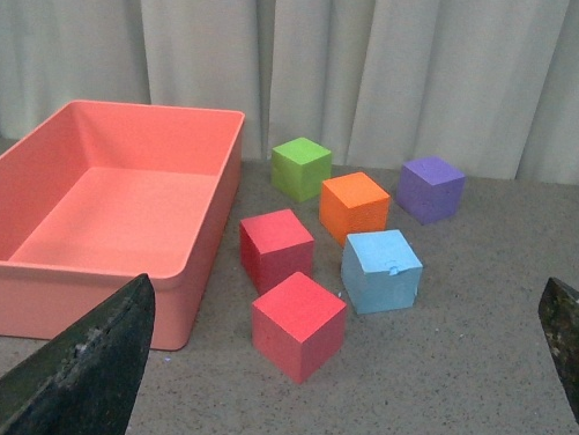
hand-cam up/down offset from the tool axis to the block @ (297, 317)	down 20 cm
the block @ (297, 317) horizontal offset from tool tip	left 1 cm
